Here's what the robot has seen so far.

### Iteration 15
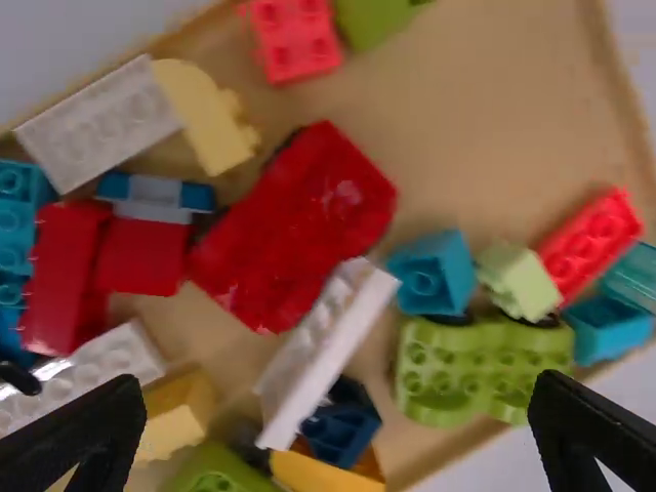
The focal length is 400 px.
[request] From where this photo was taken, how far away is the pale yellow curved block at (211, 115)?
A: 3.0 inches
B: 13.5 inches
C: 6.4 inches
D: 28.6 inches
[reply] C
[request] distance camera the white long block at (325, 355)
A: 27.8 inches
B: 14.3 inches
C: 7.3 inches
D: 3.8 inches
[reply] C
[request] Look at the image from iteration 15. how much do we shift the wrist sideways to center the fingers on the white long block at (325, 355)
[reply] 0.2 inches left

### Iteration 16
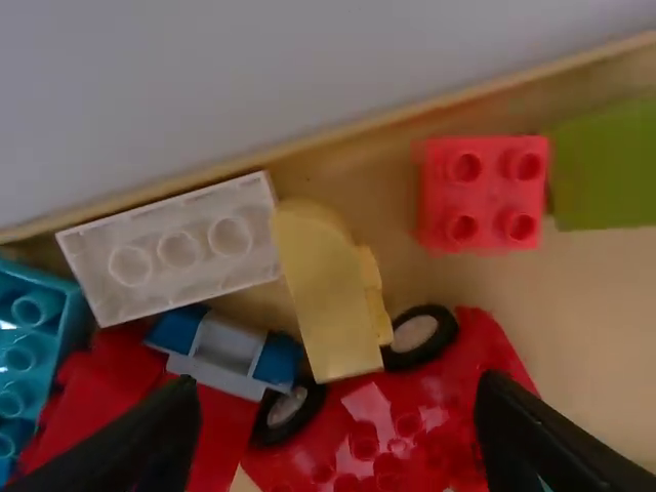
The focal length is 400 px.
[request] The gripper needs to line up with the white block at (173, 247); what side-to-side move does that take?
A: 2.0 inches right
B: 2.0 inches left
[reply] B
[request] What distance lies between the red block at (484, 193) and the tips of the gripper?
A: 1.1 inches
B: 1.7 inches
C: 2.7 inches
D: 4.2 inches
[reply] C
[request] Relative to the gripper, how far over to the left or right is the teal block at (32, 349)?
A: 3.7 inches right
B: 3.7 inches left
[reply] B
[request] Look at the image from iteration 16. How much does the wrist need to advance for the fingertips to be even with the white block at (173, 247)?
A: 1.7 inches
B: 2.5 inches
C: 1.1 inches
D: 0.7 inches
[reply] A
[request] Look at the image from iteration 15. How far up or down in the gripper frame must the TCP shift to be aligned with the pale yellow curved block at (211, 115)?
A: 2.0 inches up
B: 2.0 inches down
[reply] A
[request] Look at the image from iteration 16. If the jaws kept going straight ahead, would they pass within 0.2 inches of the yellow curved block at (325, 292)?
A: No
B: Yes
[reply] A
